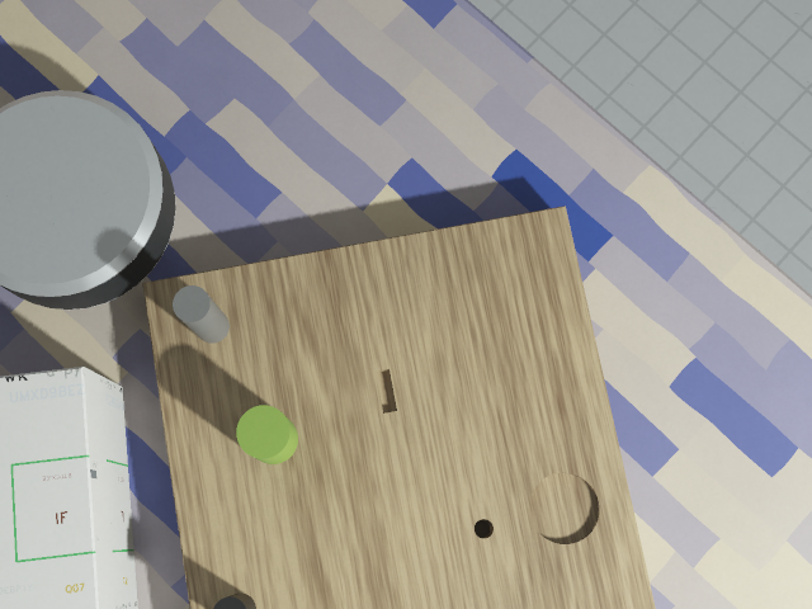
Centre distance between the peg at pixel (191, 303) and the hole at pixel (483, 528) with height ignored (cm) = 13.3
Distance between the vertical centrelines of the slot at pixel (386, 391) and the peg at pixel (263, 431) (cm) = 4.8
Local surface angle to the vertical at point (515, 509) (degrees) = 90
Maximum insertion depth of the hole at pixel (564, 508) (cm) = 0.4
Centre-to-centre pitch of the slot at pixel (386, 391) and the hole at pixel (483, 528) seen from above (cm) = 6.5
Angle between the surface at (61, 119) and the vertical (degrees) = 90
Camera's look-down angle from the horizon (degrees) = 79
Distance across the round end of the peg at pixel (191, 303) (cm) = 1.3
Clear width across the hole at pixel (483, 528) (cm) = 0.7
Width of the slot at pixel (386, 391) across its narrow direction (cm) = 0.5
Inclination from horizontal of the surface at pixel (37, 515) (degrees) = 0
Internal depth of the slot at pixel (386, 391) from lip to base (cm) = 0.4
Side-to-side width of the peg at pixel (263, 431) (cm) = 1.9
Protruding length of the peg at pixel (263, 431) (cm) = 3.3
